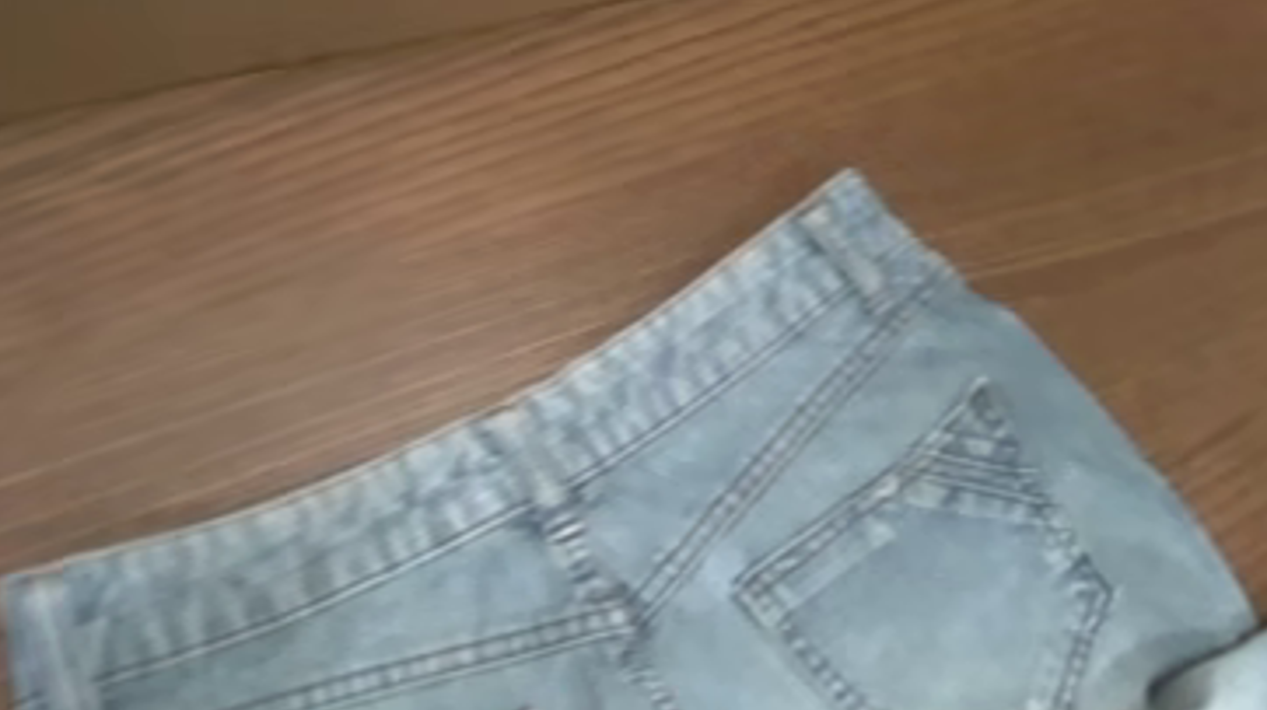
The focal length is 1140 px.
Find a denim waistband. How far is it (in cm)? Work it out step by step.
Pixel: (334, 536)
Endpoints: (46, 652), (908, 232)
Size in pixels = √((908 − 46)² + (652 − 232)²) = 959 px
True size ≈ 34.0 cm
Depth = focal length × true size / size in pixels = 1140 × 34.0 / 959 = 40.4 cm
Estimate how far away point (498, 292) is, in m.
0.422
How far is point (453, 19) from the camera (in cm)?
43.2
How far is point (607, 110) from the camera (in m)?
0.456
